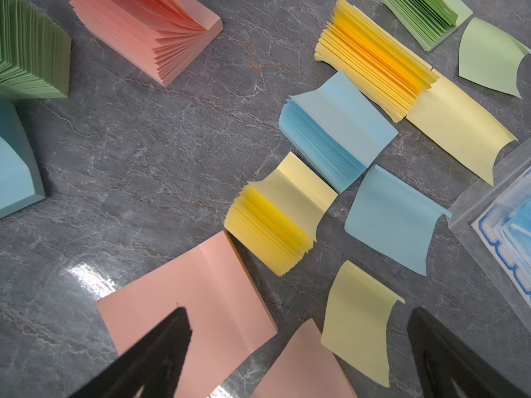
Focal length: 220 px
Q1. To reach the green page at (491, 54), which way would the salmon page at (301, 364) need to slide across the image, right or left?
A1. right

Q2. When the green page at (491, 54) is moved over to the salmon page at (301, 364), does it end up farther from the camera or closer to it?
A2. closer

